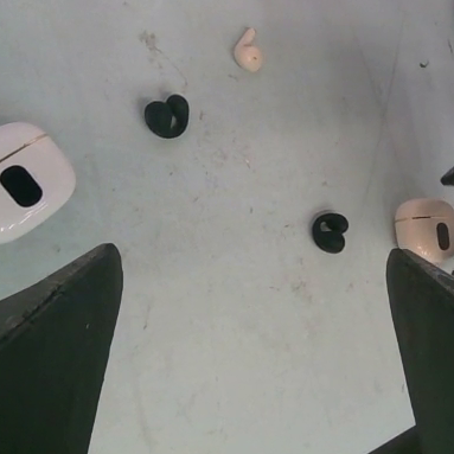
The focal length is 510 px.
Query: If a claw at its widest opening fit the charging case at x=5, y=180 with no room to spare, could it pick up the black earbud at x=165, y=115?
Result: yes
Query: If a label said the black earbud at x=165, y=115 is shorter than the charging case at x=5, y=180, would the label be inaccurate?
Result: no
